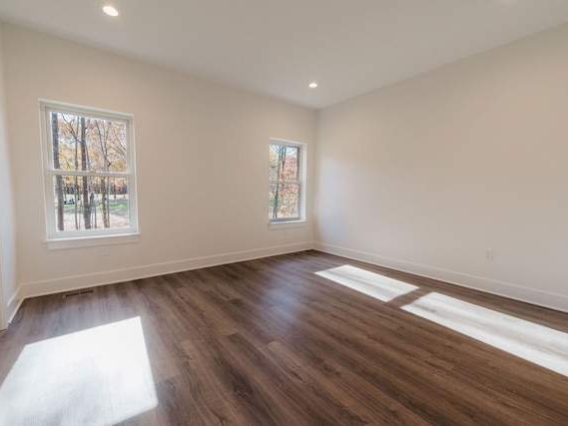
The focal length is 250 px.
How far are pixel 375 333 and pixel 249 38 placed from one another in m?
3.09

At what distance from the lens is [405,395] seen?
59.2 inches

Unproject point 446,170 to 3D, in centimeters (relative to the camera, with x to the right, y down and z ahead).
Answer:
(208, -55, 341)

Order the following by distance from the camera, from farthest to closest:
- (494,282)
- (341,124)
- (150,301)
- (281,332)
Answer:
(341,124) > (494,282) > (150,301) > (281,332)

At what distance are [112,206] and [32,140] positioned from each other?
997 mm

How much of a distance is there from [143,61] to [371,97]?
332 centimetres

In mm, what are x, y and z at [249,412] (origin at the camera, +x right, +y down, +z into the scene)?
(-189, 1053, 1329)

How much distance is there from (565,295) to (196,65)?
4.78 meters

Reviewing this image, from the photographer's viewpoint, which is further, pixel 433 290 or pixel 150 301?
pixel 433 290

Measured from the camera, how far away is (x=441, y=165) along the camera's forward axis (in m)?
3.45

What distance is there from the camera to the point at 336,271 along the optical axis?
148 inches

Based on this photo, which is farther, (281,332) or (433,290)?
(433,290)

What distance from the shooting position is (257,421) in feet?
4.19

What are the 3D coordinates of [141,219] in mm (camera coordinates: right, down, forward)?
(-1853, 90, 3171)

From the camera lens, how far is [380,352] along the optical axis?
1900mm

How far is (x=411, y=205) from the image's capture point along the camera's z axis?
3766 mm

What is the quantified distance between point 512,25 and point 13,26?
191 inches

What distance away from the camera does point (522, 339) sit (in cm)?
214

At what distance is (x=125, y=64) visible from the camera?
295 cm

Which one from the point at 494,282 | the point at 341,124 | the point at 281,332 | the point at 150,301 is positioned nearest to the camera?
the point at 281,332

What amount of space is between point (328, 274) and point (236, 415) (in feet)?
8.11

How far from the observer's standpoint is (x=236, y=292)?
2.90 metres
